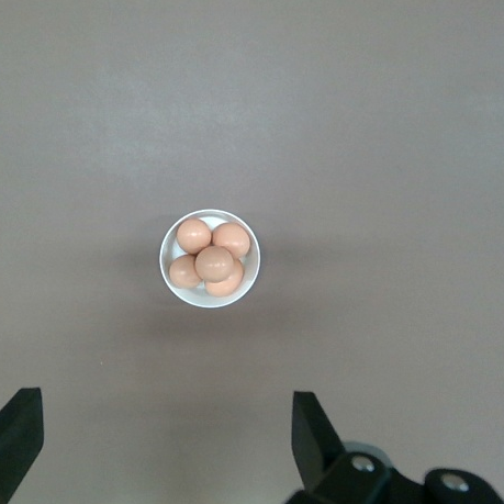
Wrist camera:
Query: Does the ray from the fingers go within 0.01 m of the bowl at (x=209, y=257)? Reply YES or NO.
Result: NO
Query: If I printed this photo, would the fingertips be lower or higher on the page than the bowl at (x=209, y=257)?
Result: lower
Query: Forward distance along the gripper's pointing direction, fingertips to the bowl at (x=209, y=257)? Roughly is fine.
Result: around 33 cm
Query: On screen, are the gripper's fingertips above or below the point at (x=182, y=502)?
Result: above
